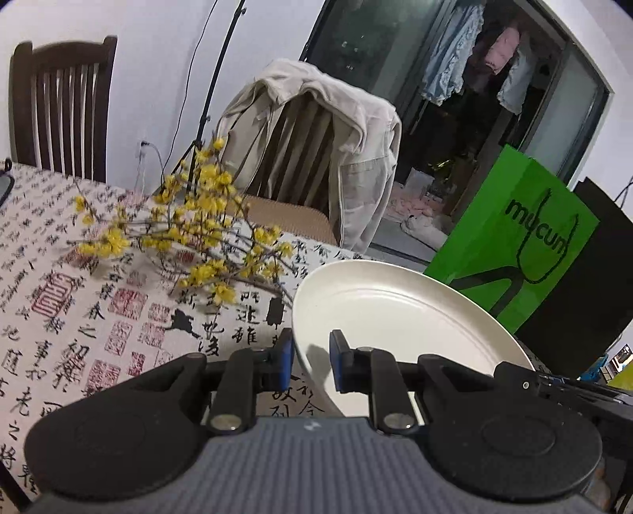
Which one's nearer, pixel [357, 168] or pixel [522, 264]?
pixel [522, 264]
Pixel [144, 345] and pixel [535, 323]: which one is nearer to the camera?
pixel [144, 345]
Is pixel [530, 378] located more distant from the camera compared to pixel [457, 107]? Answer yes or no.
no
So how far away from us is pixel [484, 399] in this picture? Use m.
0.06 meters
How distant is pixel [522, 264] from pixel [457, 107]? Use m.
3.35 meters
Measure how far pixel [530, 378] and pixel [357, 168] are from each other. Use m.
0.89 meters
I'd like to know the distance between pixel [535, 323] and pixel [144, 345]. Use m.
0.62 meters
